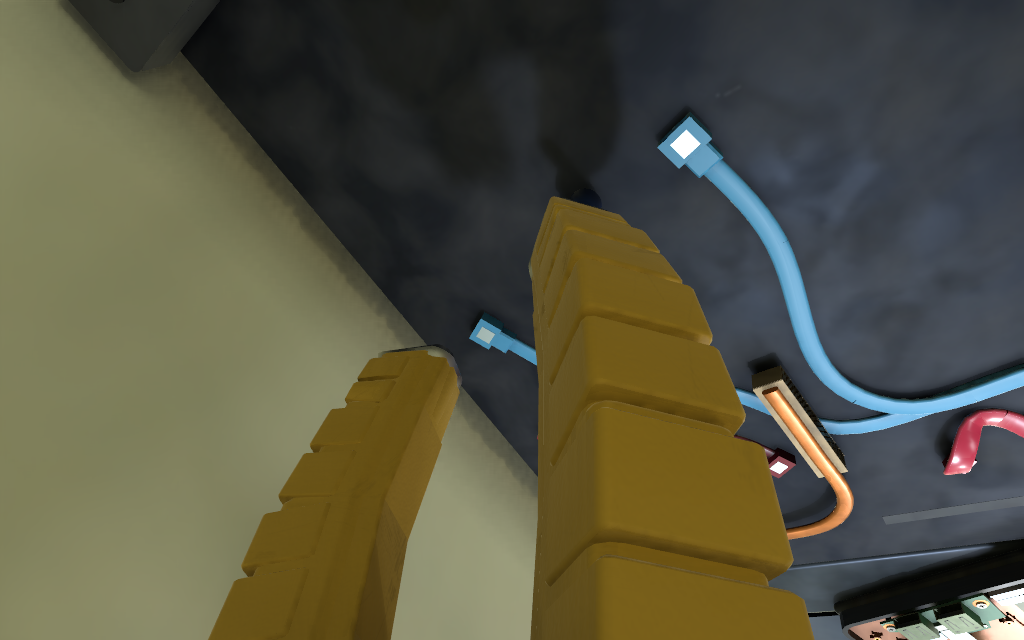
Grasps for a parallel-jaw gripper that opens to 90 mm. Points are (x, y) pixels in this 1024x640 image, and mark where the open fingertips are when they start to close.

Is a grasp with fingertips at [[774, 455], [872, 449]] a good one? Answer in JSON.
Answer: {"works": true}

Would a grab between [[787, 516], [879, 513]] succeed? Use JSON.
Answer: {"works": false, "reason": "off_balance"}

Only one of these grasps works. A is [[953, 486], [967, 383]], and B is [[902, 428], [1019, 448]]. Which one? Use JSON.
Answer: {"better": "B", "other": "slips"}

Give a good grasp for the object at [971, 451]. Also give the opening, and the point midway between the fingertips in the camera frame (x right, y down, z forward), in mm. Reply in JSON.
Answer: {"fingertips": [[917, 428], [1004, 444]], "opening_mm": 32, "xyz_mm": [186, 49, 231]}

